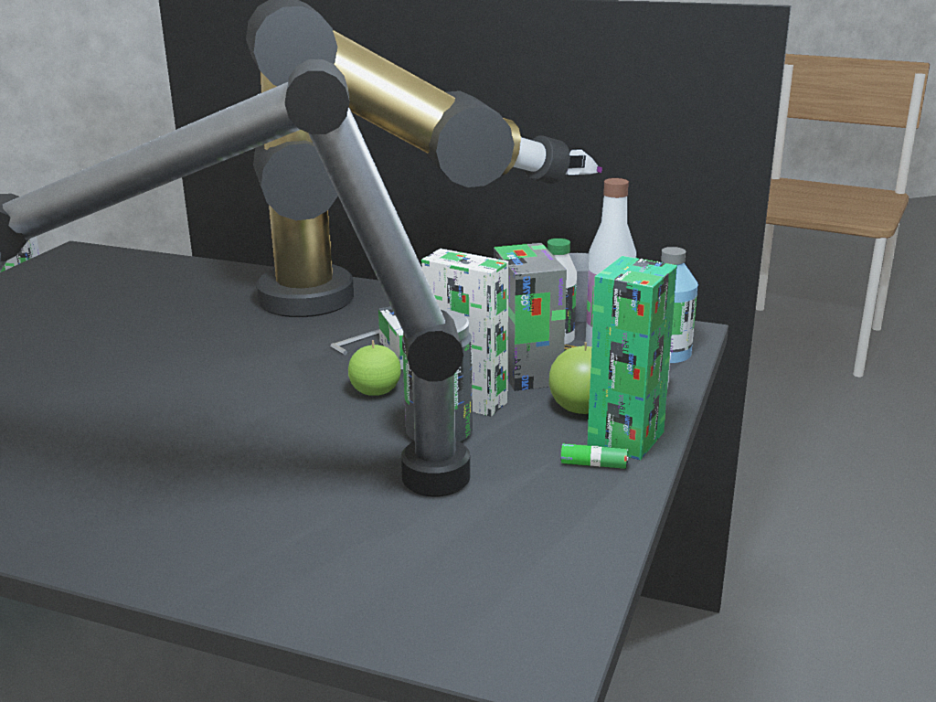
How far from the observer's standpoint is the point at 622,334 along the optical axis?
3.507ft

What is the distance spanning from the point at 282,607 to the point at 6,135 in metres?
3.034

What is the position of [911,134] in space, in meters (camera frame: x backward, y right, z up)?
(-3.074, 1.333, 0.649)

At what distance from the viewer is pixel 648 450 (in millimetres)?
1134

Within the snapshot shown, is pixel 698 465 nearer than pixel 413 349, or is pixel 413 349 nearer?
pixel 413 349

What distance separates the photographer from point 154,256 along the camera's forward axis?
1733mm

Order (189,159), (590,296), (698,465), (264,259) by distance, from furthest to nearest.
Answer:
(264,259) > (698,465) > (590,296) > (189,159)

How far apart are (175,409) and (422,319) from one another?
411 millimetres

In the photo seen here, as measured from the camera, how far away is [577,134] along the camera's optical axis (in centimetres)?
178.4

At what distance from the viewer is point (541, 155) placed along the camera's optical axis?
58.99 inches

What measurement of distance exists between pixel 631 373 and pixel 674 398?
18.6cm

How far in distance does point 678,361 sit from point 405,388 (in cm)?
40.1

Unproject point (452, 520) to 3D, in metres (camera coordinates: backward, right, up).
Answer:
(-1.017, -0.016, -0.169)

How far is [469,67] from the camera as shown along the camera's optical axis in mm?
1803

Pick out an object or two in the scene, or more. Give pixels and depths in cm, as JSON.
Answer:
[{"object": "box", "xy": [631, 354], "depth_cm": 107.2}]

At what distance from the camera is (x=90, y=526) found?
101.5 centimetres

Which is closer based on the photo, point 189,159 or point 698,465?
point 189,159

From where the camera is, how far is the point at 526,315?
1229 mm
